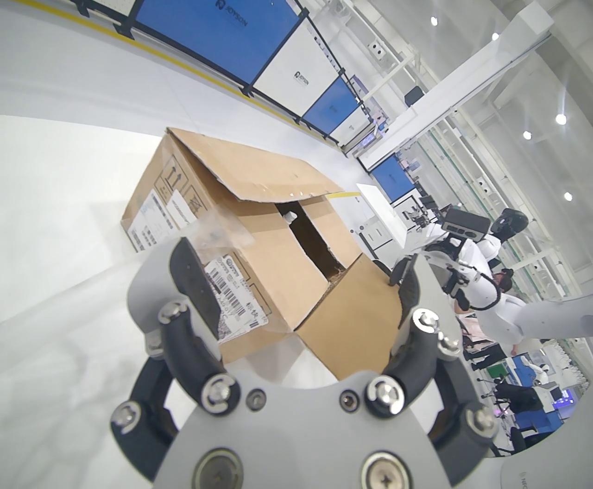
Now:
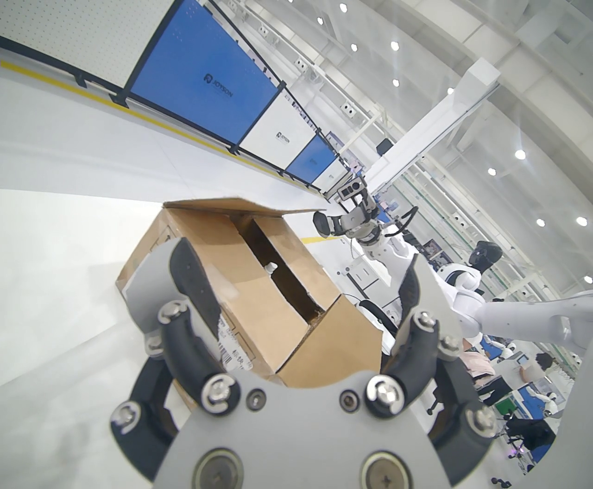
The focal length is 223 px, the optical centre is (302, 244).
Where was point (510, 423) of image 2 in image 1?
[499, 387]
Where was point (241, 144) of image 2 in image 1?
[255, 84]
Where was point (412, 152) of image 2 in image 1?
[444, 105]
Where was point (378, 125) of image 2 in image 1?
[409, 70]
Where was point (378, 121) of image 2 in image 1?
[410, 65]
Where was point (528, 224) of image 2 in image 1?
[554, 197]
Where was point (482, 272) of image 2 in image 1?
[502, 241]
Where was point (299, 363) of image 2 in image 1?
[318, 321]
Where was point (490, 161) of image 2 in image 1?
[527, 123]
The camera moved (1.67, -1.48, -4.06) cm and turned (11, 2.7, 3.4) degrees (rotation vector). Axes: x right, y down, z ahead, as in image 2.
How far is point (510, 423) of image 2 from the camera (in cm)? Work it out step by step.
In image 1: (499, 387)
Lens distortion: too large to triangulate
Depth ≈ 326.3 cm
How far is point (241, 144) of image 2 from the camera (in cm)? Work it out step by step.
In image 1: (255, 84)
Lens distortion: small
With the camera's turn undone = (255, 84) rotated by (-11, -2.7, -3.4) degrees = (242, 143)
Parallax in x = 242 − 241 = 1 px, too small to triangulate
Depth ≈ 316.9 cm
